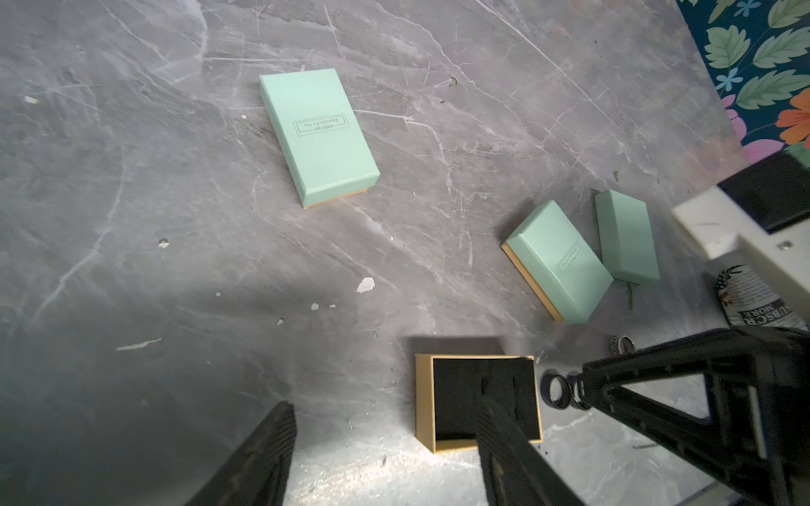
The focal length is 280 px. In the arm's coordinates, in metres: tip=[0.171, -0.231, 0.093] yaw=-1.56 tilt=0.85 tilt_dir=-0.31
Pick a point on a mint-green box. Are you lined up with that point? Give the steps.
Mint-green box: pixel (327, 153)
Where the gripper would land if lowered vertically: (344, 390)
Offset right in the picture ~ -0.024 m
Offset up in the picture ~ 0.129 m
Picture right, in the arm's axes = (cos(yaw), sin(yaw)) = (cos(-1.56), sin(-1.56)) = (0.011, -1.000)
Picture up, in the arm's axes = (-sin(yaw), cos(yaw)) = (1.000, 0.011)
Move = offset right * picture right + offset up * picture up = -0.024 * (0.011, -1.000) + 0.129 * (1.000, 0.011) = (0.129, 0.025) m
Goal = tip + move = (0.171, -0.231) + (0.129, 0.025) = (0.300, -0.206) m
Distance to move = sqrt(0.129**2 + 0.025**2) = 0.131 m
Lined up (within 0.02 m)? 0.131 >= 0.02, so no
